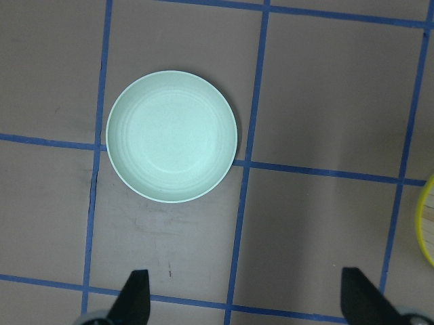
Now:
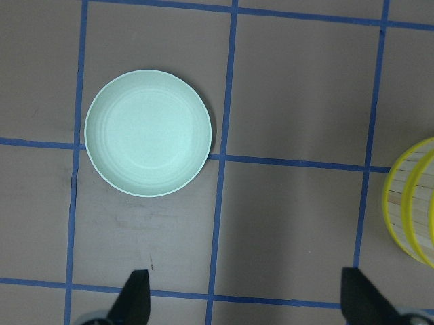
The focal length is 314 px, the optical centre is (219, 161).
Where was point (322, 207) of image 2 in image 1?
[350, 220]
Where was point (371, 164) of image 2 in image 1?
[406, 176]
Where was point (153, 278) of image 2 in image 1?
[170, 285]
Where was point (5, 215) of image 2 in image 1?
[24, 214]
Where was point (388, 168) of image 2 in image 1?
[424, 181]
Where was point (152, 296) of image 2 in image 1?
[169, 303]
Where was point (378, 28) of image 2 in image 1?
[422, 30]
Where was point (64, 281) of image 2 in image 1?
[81, 283]
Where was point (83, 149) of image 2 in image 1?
[104, 150]
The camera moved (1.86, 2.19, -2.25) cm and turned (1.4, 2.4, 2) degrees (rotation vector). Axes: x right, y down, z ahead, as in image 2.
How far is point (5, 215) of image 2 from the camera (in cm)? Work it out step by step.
Match in image 1: (24, 214)
Lens distortion: small
Without the rotation = (24, 214) rotated by (-1.4, -2.4, -2) degrees = (6, 231)
Parallax in y = 231 - 215 = 16 px
Pixels from centre = 231 - 161 = 70 px
Depth = (focal length × move down - pixels from centre × move ahead) / parallax = (314 × 2.19 - 70 × (-2.25)) / 16 = (687.66 - (-157.5)) / 16 = 845.16 / 16 = 52.8 cm
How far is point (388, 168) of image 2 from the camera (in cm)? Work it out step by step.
Match in image 1: (424, 181)
Lens distortion: small
Without the rotation = (424, 181) rotated by (-1.4, -2.4, -2) degrees = (407, 181)
Parallax in x = 407 - 388 = 19 px
Pixels from centre = 407 - 219 = 188 px
Depth = (focal length × move right - pixels from centre × move ahead) / parallax = (314 × 1.86 - 188 × (-2.25)) / 19 = (584.04 - (-423)) / 19 = 1007.04 / 19 = 53.0 cm
